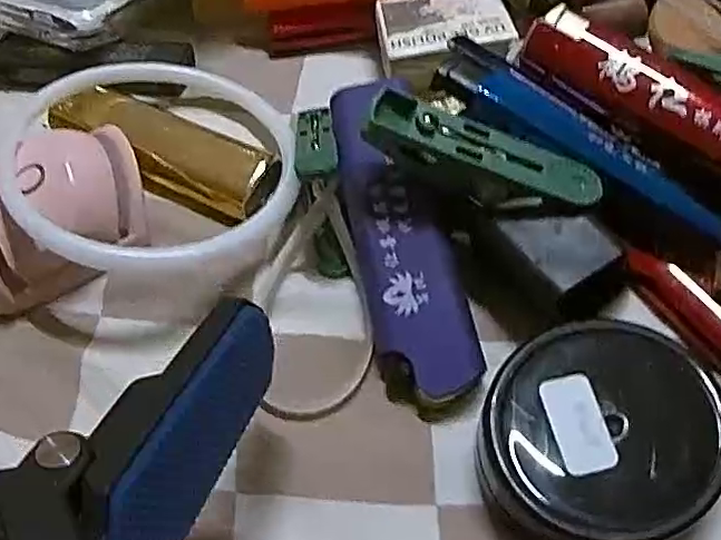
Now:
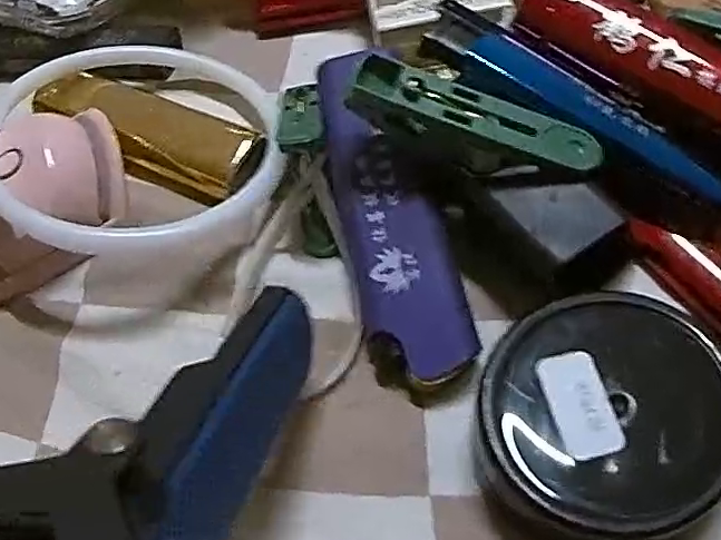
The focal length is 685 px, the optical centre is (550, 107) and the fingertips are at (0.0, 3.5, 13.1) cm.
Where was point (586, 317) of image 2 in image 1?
[584, 343]
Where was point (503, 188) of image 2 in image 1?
[509, 220]
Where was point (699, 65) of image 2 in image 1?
[696, 104]
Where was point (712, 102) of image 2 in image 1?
[708, 141]
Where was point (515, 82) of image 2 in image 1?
[522, 118]
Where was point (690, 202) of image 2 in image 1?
[684, 235]
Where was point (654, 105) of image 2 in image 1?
[652, 141]
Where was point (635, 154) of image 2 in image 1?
[633, 189]
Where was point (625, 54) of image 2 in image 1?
[627, 92]
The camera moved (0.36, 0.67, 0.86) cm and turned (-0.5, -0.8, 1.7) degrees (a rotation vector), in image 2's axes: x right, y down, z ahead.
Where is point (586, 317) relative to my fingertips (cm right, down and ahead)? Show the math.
In image 1: (584, 343)
Lens distortion: too large to triangulate
Depth ≈ 12.2 cm
Right of the camera ≈ 0.7 cm
Down from the camera ≈ 3.9 cm
Offset = (right, down, depth) − fingertips = (0.7, 3.9, 12.2) − (0.0, 3.5, 13.1) = (0.7, 0.4, -0.9) cm
Between the fingers? yes
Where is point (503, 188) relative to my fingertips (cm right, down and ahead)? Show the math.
In image 1: (509, 220)
Lens distortion: small
Corrected for the turn = (509, 220) rotated by (0.5, 0.8, -1.7) degrees = (522, 215)
Shift in y = 215 − 188 = 27 px
Pixels from centre = 215 − 107 = 108 px
Depth = (focal length × move down − pixels from centre × move ahead) / shift = (685 × 0.67 − 108 × 0.86) / 27 = (458.95 − 92.88) / 27 = 366.07 / 27 = 13.6 cm
Right of the camera = (x − centre x) × depth / focal length = (503 − 550) × 13.6 / 685 = -0.9 cm
Down from the camera = (y − centre y) × depth / focal length = (188 − 107) × 13.6 / 685 = 1.6 cm
Offset = (right, down, depth) − fingertips = (-0.9, 1.6, 13.6) − (0.0, 3.5, 13.1) = (-0.9, -1.9, 0.5) cm
Between the fingers? maybe
